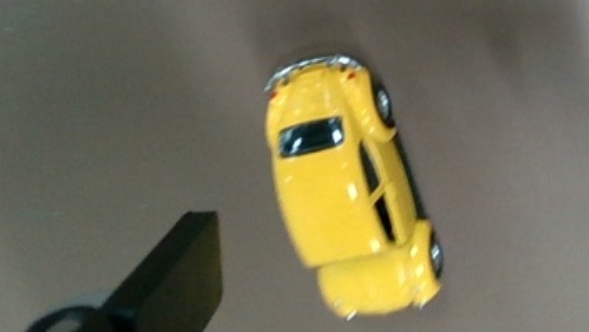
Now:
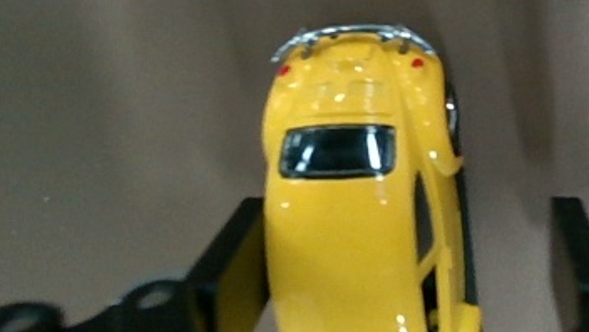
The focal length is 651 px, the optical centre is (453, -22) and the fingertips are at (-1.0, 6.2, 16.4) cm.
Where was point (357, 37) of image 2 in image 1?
[313, 67]
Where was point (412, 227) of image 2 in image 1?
[362, 176]
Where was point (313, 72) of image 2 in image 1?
[291, 93]
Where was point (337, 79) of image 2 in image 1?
[306, 94]
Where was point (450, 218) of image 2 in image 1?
[392, 165]
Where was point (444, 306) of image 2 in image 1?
[395, 219]
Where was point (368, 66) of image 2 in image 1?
[323, 82]
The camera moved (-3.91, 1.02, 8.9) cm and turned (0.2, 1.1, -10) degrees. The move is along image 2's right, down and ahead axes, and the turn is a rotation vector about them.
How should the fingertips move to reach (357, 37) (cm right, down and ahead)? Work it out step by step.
Match in image 1: (313, 67)
Lens distortion: small
Without the rotation = (313, 67) rotated by (-0.2, -1.1, 10) degrees = (286, 43)
Disparity in x = 286 − 357 = -71 px
Pixels from centre = 286 − 453 = -167 px
Depth = (focal length × move right − pixels from centre × move ahead) / disparity = (651 × (-3.91) − (-167) × 8.9) / (-71) = (-2545.41 − (-1486.3)) / (-71) = -1059.11 / (-71) = 14.9 cm
Right of the camera = (x − centre x) × depth / focal length = (357 − 453) × 14.9 / 651 = -2.2 cm
Down from the camera = (y − centre y) × depth / focal length = (37 − (-22)) × 14.9 / 651 = 1.4 cm
Offset = (right, down, depth) − fingertips = (-2.2, 1.4, 14.9) − (-1.0, 6.2, 16.4) = (-1.2, -4.8, -1.5) cm
Would the fingertips close on that exact spot? no
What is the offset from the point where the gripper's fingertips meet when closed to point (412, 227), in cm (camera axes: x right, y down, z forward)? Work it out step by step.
Match in image 1: (362, 176)
Lens distortion: small
Without the rotation = (362, 176) rotated by (-0.2, -1.1, 10) degrees = (316, 159)
Disparity in x = 316 − 412 = -96 px
Pixels from centre = 316 − 453 = -137 px
Depth = (focal length × move right − pixels from centre × move ahead) / disparity = (651 × (-3.91) − (-137) × 8.9) / (-96) = (-2545.41 − (-1219.3)) / (-96) = -1326.11 / (-96) = 13.8 cm
Right of the camera = (x − centre x) × depth / focal length = (412 − 453) × 13.8 / 651 = -0.9 cm
Down from the camera = (y − centre y) × depth / focal length = (227 − (-22)) × 13.8 / 651 = 5.3 cm
Offset = (right, down, depth) − fingertips = (-0.9, 5.3, 13.8) − (-1.0, 6.2, 16.4) = (0.1, -0.9, -2.6) cm
Would the fingertips close on that exact spot? maybe
